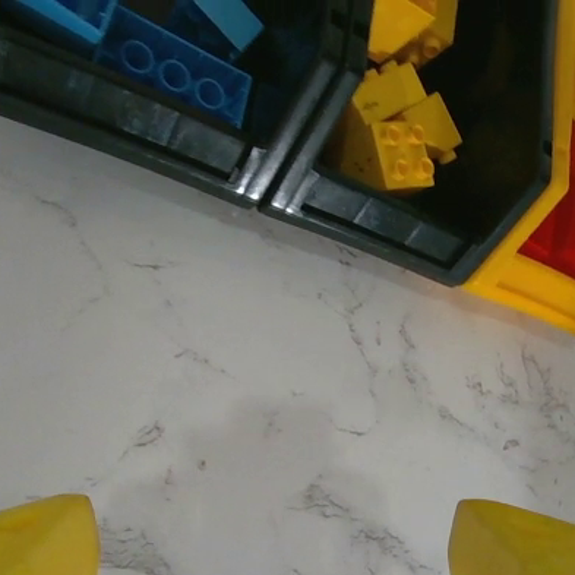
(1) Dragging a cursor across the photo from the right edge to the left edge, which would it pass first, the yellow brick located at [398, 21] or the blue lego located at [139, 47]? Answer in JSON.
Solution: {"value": "the yellow brick"}
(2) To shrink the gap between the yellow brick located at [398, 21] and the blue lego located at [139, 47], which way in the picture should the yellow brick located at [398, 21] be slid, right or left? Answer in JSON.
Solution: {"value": "left"}
